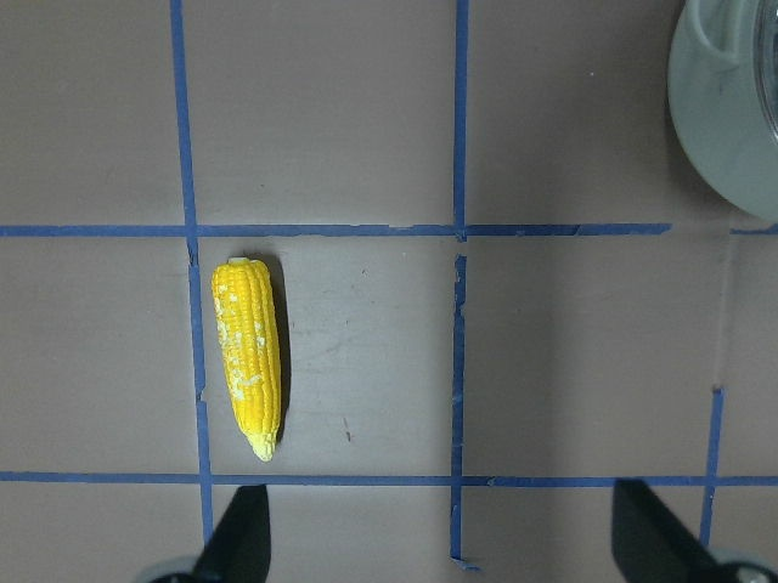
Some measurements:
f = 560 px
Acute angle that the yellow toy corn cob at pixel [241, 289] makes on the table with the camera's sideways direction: 85°
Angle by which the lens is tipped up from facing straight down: 10°
